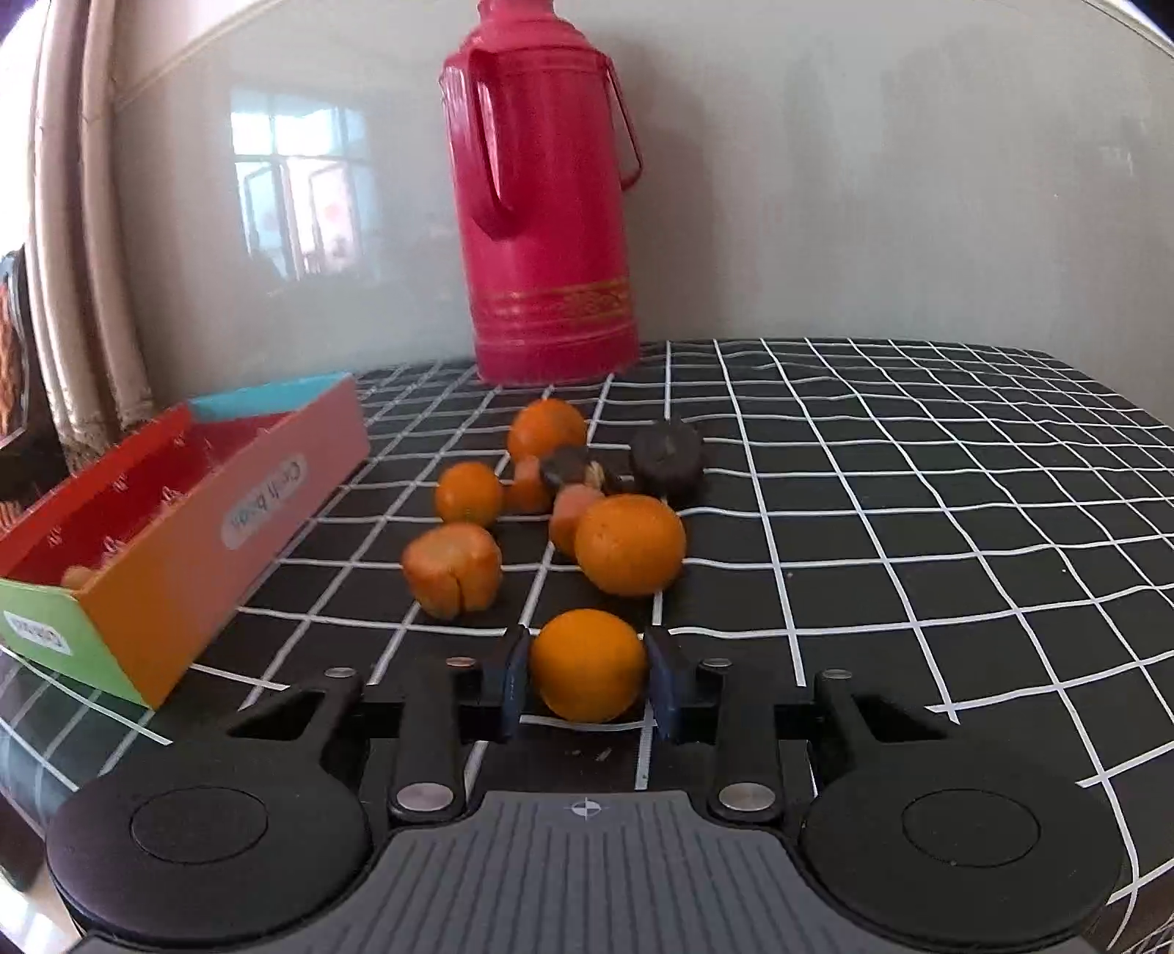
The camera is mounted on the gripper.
To place the split orange fruit @ (451, 569) at the box @ (175, 529), which direction across the image would it travel, left or right? -> Left.
If the robot picked up the box @ (175, 529), which horizontal direction would it need to carry it to reach the tall red thermos? -> Right.
is the split orange fruit @ (451, 569) narrow enough for a gripper opening of 7.8 cm? Reply YES or NO. -> YES.
Would getting the tall red thermos to the box @ (175, 529) involve moving it closer to the camera or farther from the camera? -> Closer.
Tell me: is the tall red thermos closer to or farther from the camera than the split orange fruit @ (451, 569)? -> Farther.
